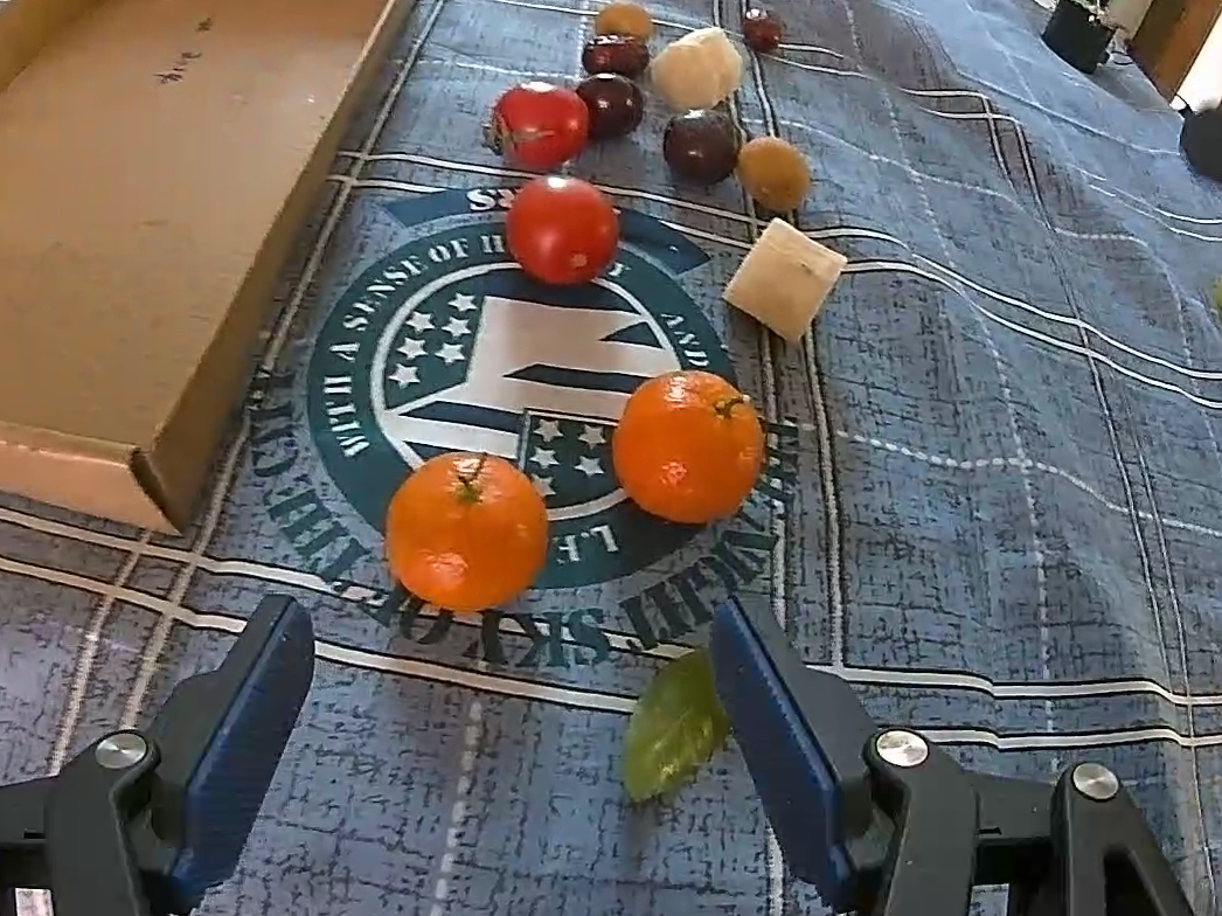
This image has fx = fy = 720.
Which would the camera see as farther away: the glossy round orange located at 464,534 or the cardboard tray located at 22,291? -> cardboard tray
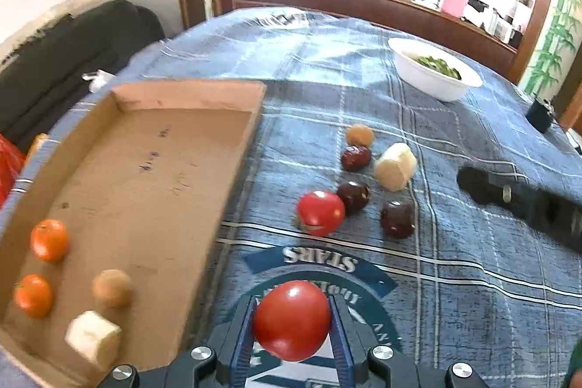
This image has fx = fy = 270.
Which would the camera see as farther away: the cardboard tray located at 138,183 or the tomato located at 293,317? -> cardboard tray
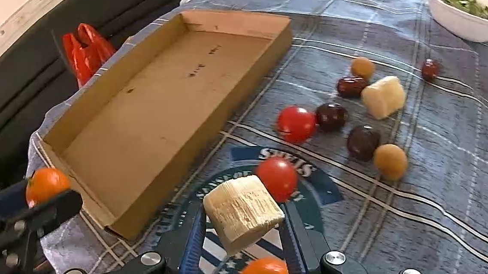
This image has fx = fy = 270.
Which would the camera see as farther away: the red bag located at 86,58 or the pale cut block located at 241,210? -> red bag
